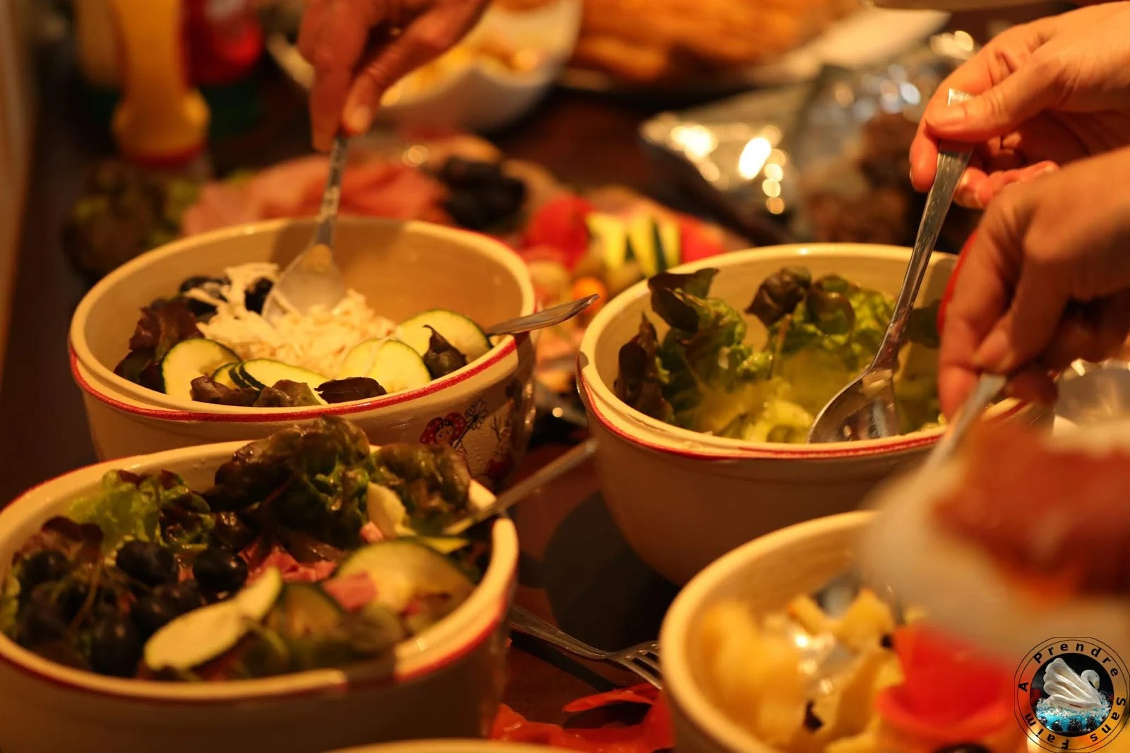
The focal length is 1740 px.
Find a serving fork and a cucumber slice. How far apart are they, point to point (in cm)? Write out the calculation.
Serving fork: pixel (571, 645), depth ≈ 53.4 cm
Cucumber slice: pixel (409, 576), depth ≈ 46.0 cm
Difference across the image ≈ 5.2 cm
Depth difference = 53.4 - 46.0 = 7.4 cm
Straight-line distance = √(difference across the image² + depth difference²) = √(5.2² + 7.4²) = 9.0 cm
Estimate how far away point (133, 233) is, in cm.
79.8
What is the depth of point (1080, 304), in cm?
45.7
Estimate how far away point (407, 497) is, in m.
0.48
